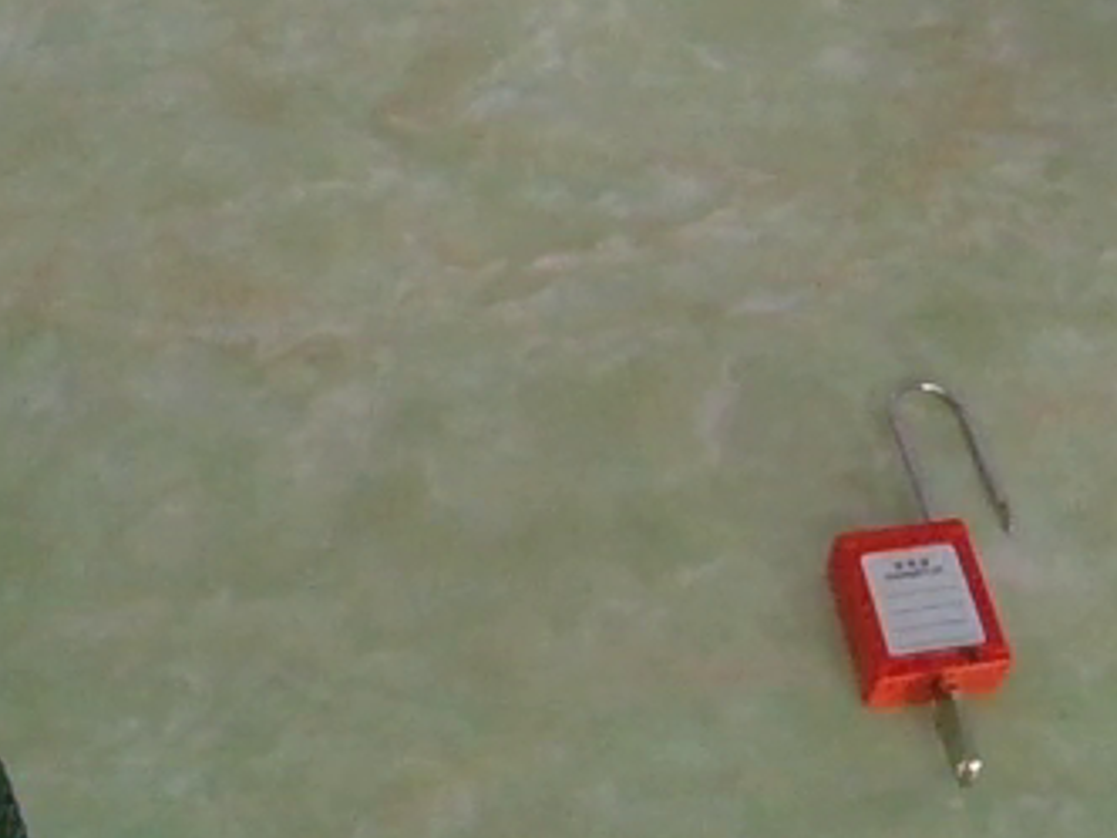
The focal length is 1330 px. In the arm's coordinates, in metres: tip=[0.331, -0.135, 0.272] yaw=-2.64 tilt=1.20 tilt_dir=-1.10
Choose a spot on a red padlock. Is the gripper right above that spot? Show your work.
Red padlock: pixel (916, 607)
Where the gripper would land: below the image
Offset right in the image ≈ 0.083 m
Offset up in the image ≈ 0.134 m
Image right, in the arm's axes = (cos(yaw), sin(yaw)) = (cos(-2.64), sin(-2.64)) = (-0.877, -0.481)
Image up, in the arm's axes = (-sin(yaw), cos(yaw)) = (0.481, -0.877)
Move = offset right × image right + offset up × image up = 0.083 × (-0.877, -0.481) + 0.134 × (0.481, -0.877) = (-0.008, -0.157) m
Goal = tip + move = (0.331, -0.135) + (-0.008, -0.157) = (0.323, -0.292) m
Length of the move = √((-0.008)² + (-0.157)²) = 0.157 m
Lined up (within 0.02 m)? 0.157 ≥ 0.02, so no
